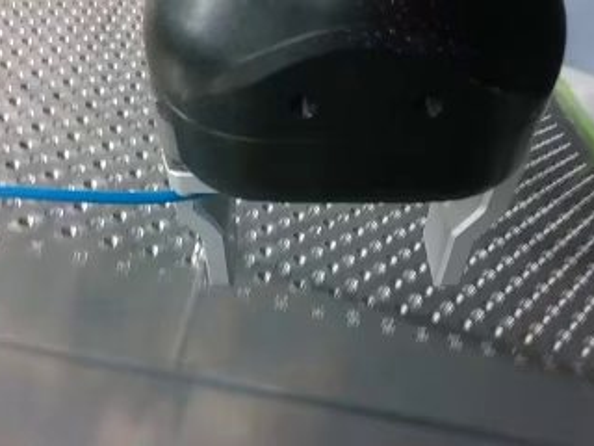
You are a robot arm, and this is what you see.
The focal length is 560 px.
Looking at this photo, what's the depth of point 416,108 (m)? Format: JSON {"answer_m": 0.079}
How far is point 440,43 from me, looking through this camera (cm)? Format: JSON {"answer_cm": 7.3}
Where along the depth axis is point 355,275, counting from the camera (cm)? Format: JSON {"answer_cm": 32.7}
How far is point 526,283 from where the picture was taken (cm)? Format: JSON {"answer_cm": 37.6}
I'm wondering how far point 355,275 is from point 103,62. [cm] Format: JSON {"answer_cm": 24.6}
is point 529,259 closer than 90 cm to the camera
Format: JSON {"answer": true}
